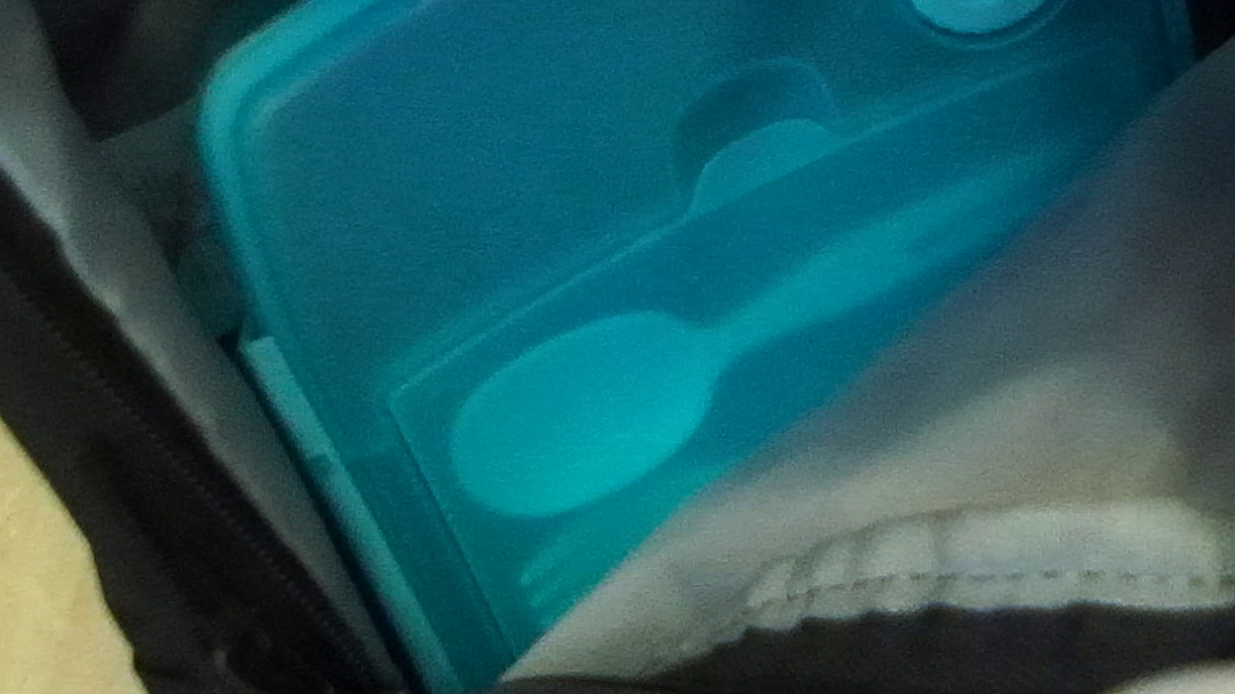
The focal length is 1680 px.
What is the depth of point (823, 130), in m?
0.318
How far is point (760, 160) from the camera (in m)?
0.316
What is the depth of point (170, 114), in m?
0.344
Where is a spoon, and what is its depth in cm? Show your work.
Pixel: (589, 408)
Opposite edges: (456, 478), (1017, 197)
Apparent span = sqrt((1017 - 456)**2 + (478 - 197)**2) = 627 px
Actual span ~ 12.4 cm
Distance from the camera = focal length * actual span / apparent span = 1680 * 12.4 / 627 = 33.2 cm
